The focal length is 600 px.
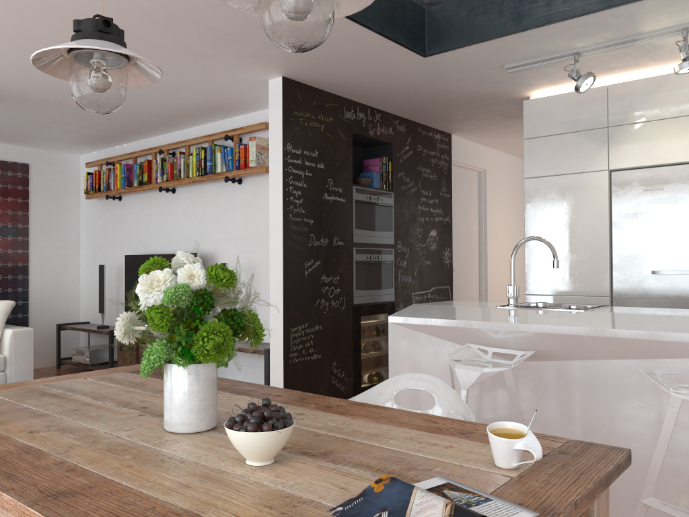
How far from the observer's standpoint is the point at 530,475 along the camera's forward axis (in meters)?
1.14

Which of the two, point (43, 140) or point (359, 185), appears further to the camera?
point (43, 140)

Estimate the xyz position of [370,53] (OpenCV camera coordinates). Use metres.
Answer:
(0.17, -1.32, 3.84)

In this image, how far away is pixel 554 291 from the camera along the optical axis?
455 centimetres

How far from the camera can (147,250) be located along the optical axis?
6303 millimetres

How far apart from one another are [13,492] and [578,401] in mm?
2277

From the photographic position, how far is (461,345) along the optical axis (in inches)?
118

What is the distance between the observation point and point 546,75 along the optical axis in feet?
14.1

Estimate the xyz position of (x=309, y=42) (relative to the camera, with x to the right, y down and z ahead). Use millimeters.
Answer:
(-74, -460, 1272)

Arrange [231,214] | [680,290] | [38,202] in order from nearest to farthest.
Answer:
[680,290] → [231,214] → [38,202]

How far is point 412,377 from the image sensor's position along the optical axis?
2366mm

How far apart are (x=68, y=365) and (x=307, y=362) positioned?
11.8 feet

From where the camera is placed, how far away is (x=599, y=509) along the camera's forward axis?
4.08ft

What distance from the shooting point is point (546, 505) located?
1.00 meters

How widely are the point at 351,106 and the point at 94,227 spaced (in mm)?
3766

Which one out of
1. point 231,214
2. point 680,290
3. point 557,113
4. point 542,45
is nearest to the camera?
point 542,45

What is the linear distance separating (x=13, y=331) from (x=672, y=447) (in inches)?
201

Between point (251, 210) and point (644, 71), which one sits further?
point (251, 210)

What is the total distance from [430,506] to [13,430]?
3.63 feet

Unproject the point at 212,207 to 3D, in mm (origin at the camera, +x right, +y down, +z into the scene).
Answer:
(-1239, -485, 5622)

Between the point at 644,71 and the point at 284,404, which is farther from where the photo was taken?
the point at 644,71

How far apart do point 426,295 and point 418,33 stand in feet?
8.79

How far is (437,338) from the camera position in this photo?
3055mm
